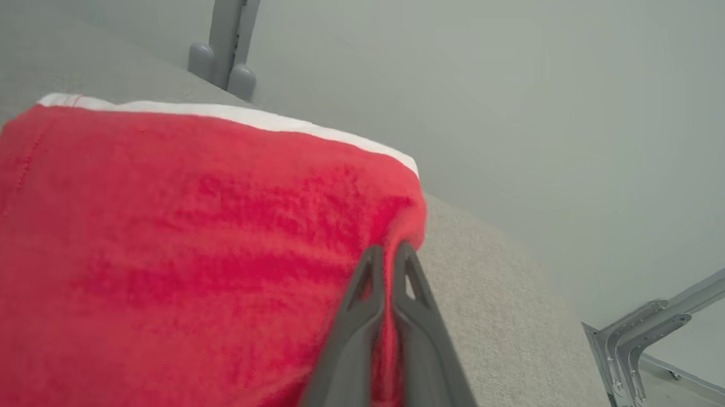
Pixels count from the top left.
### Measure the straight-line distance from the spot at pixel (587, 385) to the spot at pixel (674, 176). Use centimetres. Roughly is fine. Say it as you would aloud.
Fifty centimetres.

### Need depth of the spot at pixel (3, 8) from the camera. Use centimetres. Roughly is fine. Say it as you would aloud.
Twenty-four centimetres.

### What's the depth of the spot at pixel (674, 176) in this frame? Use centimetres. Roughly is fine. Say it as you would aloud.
Fifty-five centimetres.

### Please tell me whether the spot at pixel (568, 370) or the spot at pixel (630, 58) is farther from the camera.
The spot at pixel (630, 58).

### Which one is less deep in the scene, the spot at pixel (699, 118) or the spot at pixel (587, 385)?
The spot at pixel (587, 385).

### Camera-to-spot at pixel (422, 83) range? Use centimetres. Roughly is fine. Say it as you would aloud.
Fifty-five centimetres.

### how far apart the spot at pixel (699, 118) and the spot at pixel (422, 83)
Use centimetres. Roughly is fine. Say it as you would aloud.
Forty-two centimetres.

